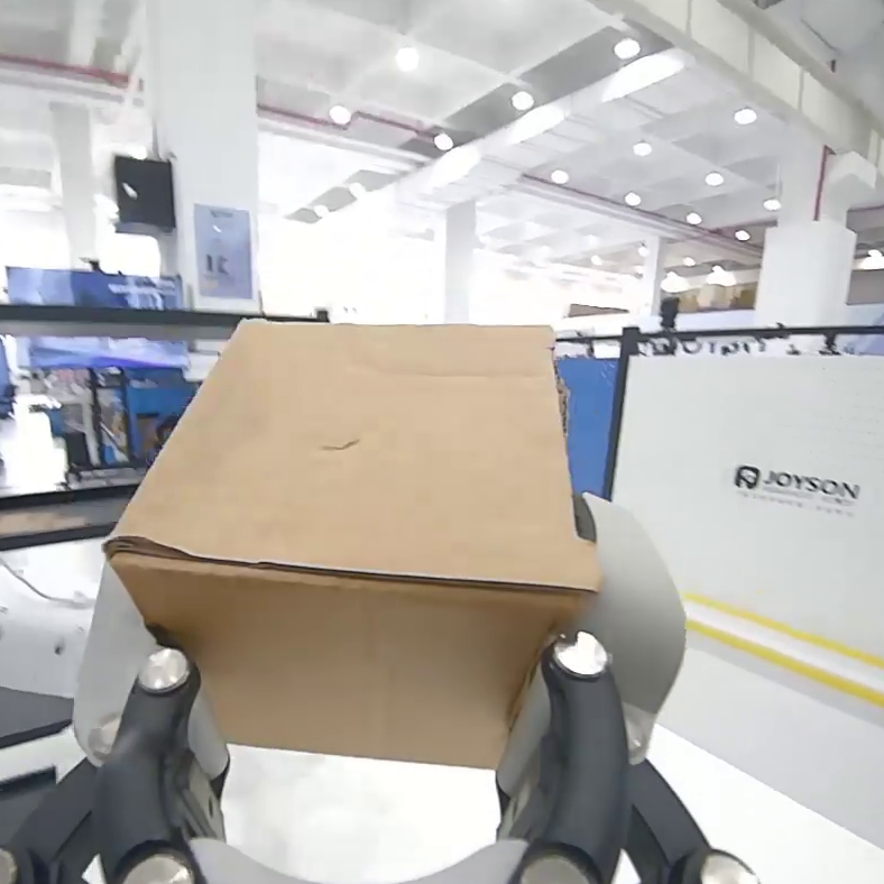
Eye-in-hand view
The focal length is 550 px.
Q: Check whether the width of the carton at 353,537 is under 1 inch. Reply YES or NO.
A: NO
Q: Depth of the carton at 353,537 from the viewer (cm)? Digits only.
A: 8.7
